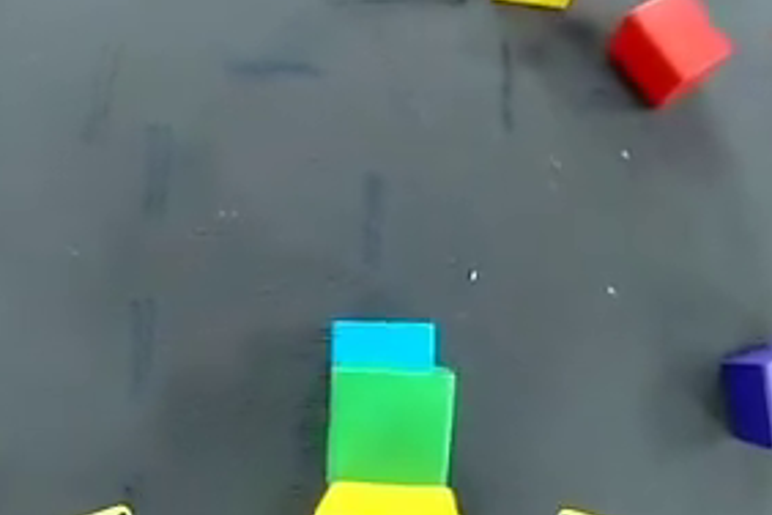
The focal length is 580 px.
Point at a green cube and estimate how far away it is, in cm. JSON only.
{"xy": [390, 417], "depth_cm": 13.6}
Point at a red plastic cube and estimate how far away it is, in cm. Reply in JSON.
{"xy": [663, 47], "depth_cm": 15.8}
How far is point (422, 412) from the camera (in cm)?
13.6
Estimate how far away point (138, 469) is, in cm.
20.5
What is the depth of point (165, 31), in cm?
21.5
